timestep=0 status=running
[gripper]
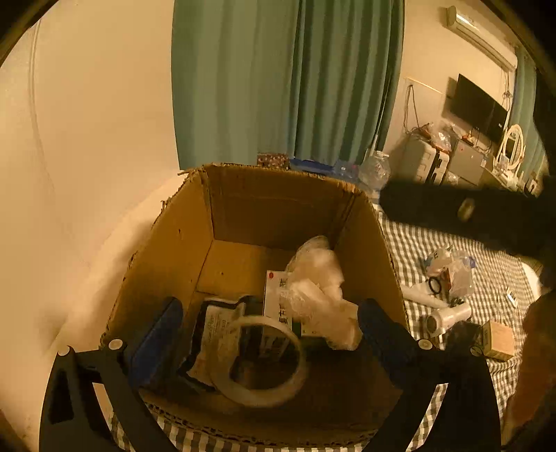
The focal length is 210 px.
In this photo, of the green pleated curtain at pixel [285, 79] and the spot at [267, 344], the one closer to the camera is the spot at [267, 344].
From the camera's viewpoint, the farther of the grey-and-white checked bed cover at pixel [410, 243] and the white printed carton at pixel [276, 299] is the grey-and-white checked bed cover.
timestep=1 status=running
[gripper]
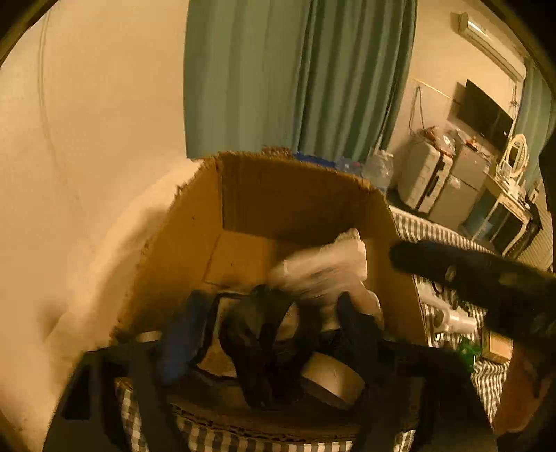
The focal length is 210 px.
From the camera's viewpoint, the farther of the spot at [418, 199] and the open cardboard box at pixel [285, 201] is the spot at [418, 199].
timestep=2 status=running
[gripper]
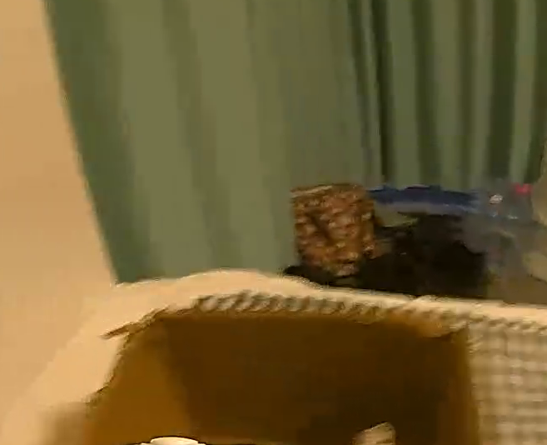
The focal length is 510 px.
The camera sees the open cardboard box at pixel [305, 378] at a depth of 333 millimeters.
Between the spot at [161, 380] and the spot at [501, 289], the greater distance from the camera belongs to the spot at [501, 289].
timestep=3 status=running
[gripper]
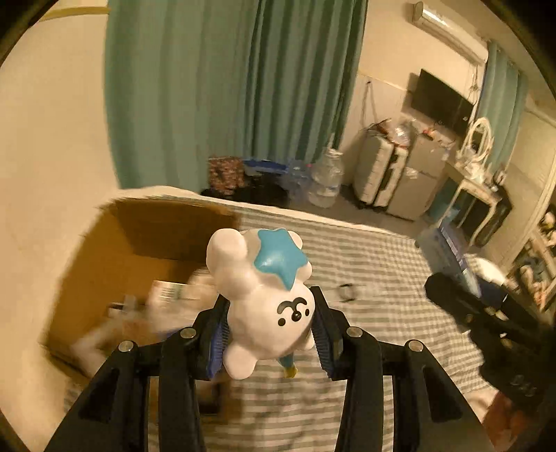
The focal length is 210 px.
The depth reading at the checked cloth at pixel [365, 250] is 445 millimeters.
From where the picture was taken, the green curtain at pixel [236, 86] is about 1315 millimeters away.
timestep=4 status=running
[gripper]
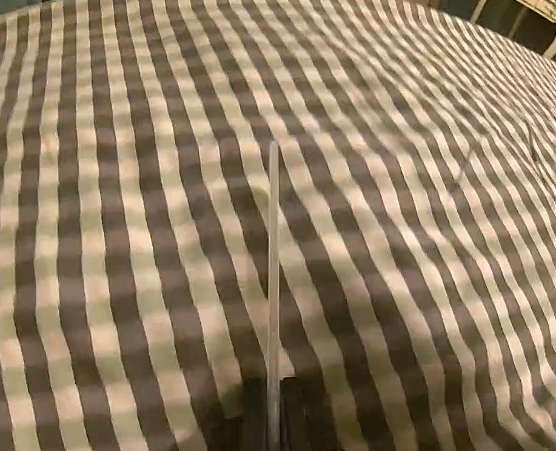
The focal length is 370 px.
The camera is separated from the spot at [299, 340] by 110 millimeters.
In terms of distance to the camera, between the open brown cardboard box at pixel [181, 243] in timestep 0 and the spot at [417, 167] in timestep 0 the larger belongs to the spot at [417, 167] in timestep 0.
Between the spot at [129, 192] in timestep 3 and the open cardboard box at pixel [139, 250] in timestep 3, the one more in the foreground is the open cardboard box at pixel [139, 250] in timestep 3.
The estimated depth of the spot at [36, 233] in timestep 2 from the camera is 465 millimeters.
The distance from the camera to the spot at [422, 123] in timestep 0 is 1279 millimeters.
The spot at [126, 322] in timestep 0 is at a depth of 117 millimeters.
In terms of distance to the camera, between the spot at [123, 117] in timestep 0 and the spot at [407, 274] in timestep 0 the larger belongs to the spot at [407, 274] in timestep 0.
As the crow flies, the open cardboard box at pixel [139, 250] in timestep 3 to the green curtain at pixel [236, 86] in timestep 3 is 1530 millimeters.
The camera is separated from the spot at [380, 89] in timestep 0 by 1272 millimeters.
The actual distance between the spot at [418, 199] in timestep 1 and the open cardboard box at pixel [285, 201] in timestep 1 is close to 1624 millimeters.
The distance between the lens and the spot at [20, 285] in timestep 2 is 446 millimeters.
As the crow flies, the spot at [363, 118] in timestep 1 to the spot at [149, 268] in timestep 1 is 1931 millimeters.
